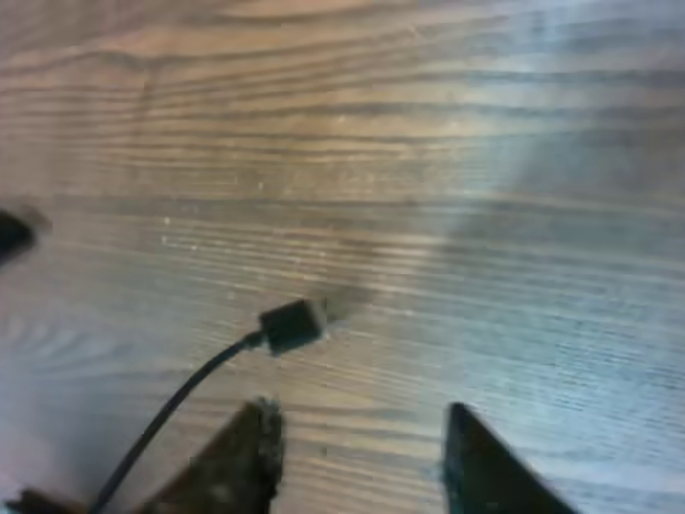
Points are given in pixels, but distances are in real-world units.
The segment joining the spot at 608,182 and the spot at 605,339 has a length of five centimetres.
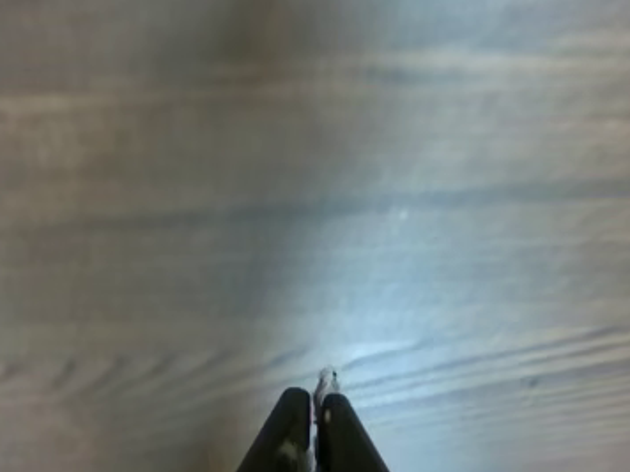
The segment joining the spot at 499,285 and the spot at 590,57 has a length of thirteen centimetres.
